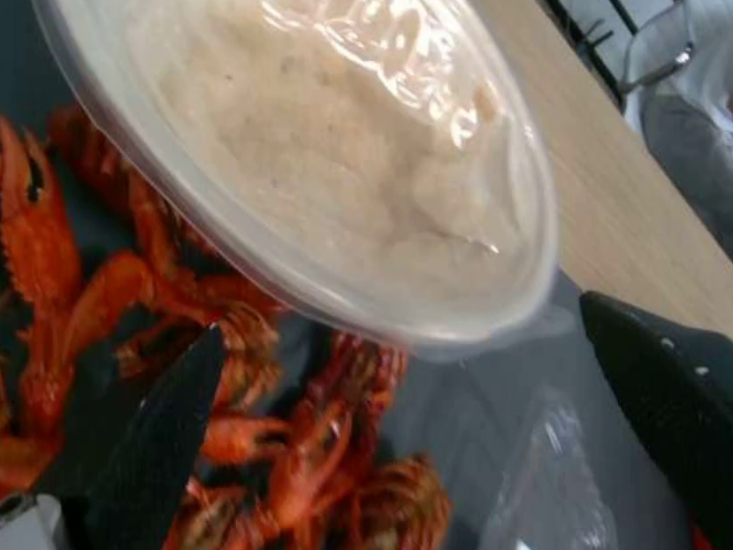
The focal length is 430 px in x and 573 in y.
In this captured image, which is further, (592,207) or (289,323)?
(592,207)

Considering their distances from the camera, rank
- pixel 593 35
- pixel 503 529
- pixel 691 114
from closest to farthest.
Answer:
pixel 503 529 < pixel 691 114 < pixel 593 35

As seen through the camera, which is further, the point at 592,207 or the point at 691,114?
the point at 691,114

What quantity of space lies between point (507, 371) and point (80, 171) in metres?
0.24

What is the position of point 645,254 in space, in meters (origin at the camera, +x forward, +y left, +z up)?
(0.491, -0.319, 0.018)

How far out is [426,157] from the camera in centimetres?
22.0

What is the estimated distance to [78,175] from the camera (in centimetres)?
14.8

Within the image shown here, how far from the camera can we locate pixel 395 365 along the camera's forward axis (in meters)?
0.20

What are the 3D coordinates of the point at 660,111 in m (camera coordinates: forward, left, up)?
(1.554, -1.059, 0.441)

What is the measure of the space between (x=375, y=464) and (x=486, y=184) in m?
0.12

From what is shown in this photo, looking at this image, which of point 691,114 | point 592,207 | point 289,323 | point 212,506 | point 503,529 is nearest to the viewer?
point 212,506

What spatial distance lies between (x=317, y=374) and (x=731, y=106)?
179.8 centimetres

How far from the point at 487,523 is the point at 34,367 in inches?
8.53

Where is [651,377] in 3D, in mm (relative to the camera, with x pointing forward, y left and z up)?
(89, -60, -16)

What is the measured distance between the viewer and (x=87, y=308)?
130 millimetres

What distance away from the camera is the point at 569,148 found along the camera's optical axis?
0.44 m

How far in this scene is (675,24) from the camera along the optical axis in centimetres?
154.9

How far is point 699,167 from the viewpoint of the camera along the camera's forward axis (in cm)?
146.5

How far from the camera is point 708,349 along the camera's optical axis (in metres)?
0.08

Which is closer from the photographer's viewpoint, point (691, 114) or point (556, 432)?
point (556, 432)

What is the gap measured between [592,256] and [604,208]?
0.07 meters

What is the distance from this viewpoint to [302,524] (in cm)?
15.7

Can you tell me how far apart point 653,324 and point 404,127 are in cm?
14.8
